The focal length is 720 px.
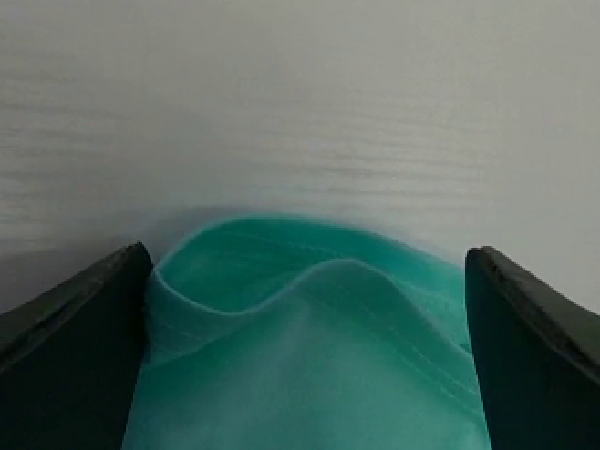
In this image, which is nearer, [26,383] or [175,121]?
[26,383]

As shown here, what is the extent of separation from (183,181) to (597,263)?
150 mm

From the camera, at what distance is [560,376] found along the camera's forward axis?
0.087 m

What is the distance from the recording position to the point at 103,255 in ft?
0.507

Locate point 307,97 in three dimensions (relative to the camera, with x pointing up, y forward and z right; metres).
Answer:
(0.032, 0.176, 0.002)

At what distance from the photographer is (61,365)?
0.336ft

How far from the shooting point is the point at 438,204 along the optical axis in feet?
0.658

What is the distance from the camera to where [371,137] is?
0.186 metres

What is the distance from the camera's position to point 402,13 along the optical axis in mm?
188

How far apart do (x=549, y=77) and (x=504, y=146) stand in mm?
30

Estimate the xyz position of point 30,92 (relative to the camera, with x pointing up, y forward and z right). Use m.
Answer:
(0.027, 0.144, -0.054)

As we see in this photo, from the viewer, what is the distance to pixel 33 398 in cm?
9.4

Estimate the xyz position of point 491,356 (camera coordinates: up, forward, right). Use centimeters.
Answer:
(-2.3, 12.5, 3.4)

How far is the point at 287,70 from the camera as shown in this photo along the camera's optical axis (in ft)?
0.565

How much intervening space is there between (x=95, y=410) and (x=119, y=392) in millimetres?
12

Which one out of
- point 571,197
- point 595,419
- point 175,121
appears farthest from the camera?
point 571,197

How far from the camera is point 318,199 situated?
0.180m

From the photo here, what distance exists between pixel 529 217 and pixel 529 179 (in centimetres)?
1.2

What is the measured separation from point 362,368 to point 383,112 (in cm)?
6.8

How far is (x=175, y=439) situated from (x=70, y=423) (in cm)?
6.2

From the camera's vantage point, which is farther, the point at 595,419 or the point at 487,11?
the point at 487,11

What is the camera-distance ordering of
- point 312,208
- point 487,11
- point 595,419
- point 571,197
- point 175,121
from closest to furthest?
1. point 595,419
2. point 175,121
3. point 312,208
4. point 487,11
5. point 571,197

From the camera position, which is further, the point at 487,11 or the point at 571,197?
the point at 571,197
